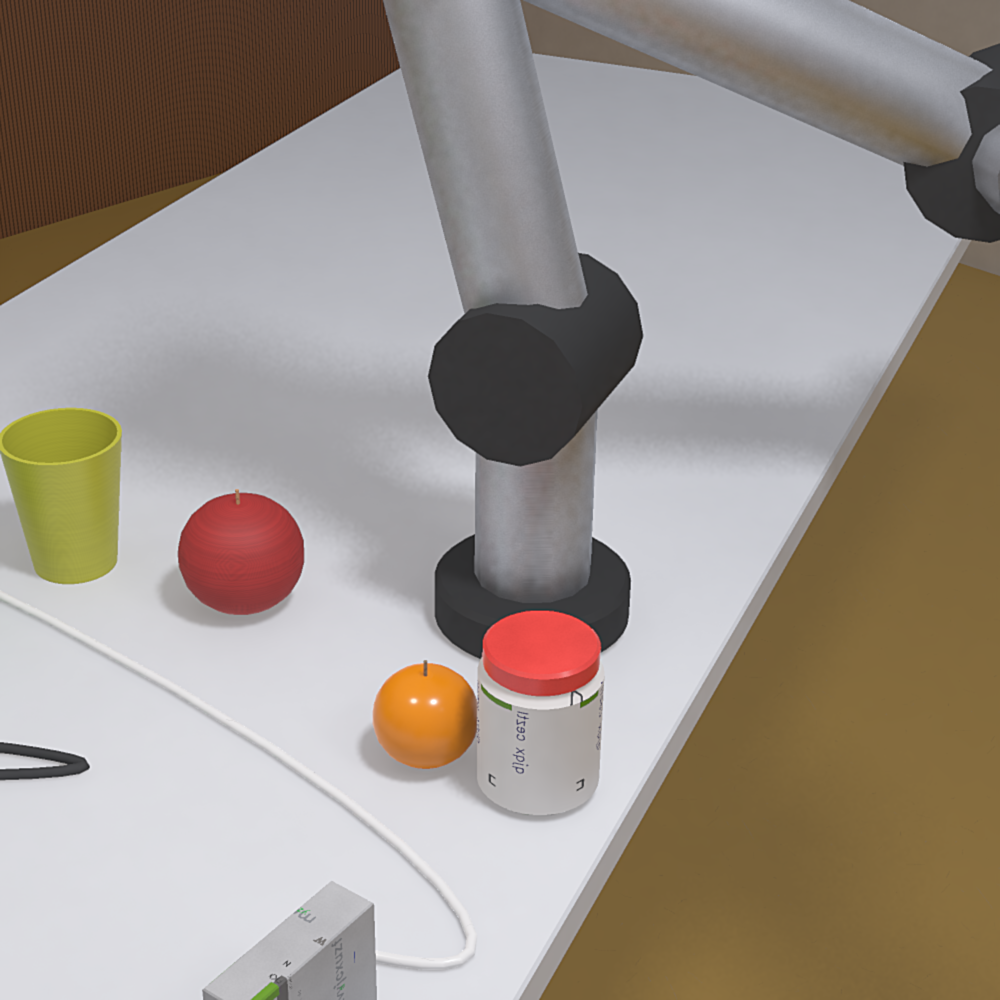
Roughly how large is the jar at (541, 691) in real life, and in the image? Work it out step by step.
Actual size ≈ 11.5 cm
Endpoints: (541, 611), (541, 815)
Apparent size = 815 - 611 = 204 px
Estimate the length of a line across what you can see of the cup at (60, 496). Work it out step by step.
Actual size ≈ 12.0 cm
Endpoints: (60, 583), (61, 408)
Apparent size = √((61 - 60)² + (583 - 408)²) = 175 px
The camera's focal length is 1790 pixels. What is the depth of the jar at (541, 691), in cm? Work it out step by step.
Depth = focal length · actual size / apparent size = 1790 · 11.5 / 204 = 100.9 cm
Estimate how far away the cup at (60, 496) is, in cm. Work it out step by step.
Depth = focal length · actual size / apparent size = 1790 · 12.0 / 175 = 122.7 cm
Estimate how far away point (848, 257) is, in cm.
174.0
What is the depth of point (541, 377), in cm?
104.2
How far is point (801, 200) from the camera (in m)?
1.873
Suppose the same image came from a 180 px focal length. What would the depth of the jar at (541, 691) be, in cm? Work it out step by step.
Depth = focal length · actual size / apparent size = 180 · 11.5 / 204 = 10.1 cm
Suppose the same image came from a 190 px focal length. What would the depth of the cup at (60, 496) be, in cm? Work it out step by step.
Depth = focal length · actual size / apparent size = 190 · 12.0 / 175 = 13.0 cm
